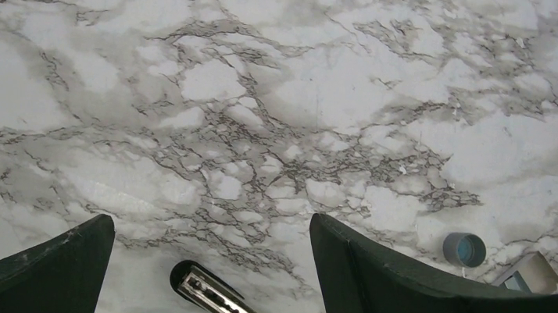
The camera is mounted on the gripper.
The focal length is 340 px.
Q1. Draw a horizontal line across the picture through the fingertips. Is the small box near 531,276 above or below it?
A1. below

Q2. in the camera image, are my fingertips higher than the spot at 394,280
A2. yes

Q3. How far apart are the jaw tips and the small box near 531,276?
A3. about 366 millimetres

